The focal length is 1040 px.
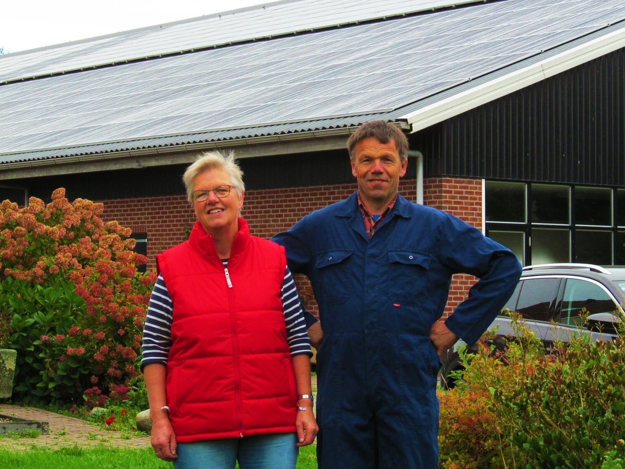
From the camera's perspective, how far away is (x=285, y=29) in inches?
1021

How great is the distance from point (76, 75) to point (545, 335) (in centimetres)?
2201

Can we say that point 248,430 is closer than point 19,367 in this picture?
Yes

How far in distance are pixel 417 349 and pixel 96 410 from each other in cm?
705

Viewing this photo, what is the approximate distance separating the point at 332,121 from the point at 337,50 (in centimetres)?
749

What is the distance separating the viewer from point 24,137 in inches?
807

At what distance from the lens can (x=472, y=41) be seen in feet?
58.9

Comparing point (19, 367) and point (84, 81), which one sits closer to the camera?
point (19, 367)

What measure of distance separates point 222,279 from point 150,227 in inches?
553

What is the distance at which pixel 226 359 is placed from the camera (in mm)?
3947

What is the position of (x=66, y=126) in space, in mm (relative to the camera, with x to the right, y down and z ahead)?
(-4804, -2103, 20528)

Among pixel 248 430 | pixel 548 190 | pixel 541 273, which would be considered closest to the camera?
pixel 248 430

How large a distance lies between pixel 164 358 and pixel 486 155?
36.0 ft

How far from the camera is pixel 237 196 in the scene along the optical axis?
4.18 meters

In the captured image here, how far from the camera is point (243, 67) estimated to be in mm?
22288

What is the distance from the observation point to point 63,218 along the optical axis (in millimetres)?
12611

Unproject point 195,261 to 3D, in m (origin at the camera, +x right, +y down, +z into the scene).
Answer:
(-0.46, 0.11, 4.09)

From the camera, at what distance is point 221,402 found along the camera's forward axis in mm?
3936

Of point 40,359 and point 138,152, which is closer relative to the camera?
point 40,359

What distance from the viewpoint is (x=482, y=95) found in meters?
13.9

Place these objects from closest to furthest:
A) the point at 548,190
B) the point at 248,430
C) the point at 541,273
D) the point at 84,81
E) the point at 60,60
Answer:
the point at 248,430 < the point at 541,273 < the point at 548,190 < the point at 84,81 < the point at 60,60

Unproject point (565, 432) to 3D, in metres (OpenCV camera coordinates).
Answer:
(1.16, 0.91, 4.73)

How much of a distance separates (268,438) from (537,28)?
1491 centimetres
